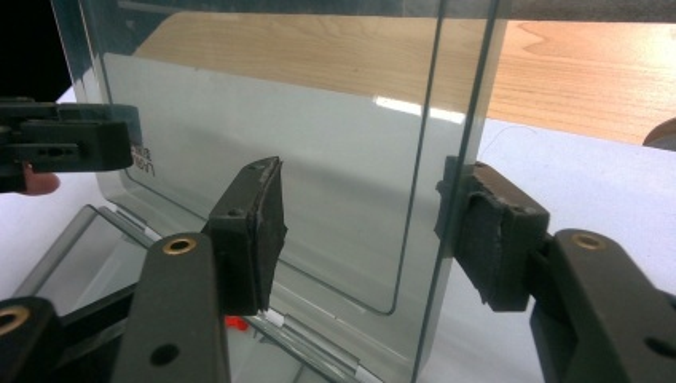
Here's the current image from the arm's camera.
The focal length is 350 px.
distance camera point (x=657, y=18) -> About 199 mm.
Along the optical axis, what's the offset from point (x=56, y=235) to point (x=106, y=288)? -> About -102 mm.
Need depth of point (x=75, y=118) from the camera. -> About 189 mm.
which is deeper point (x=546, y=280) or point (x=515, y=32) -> Point (x=515, y=32).
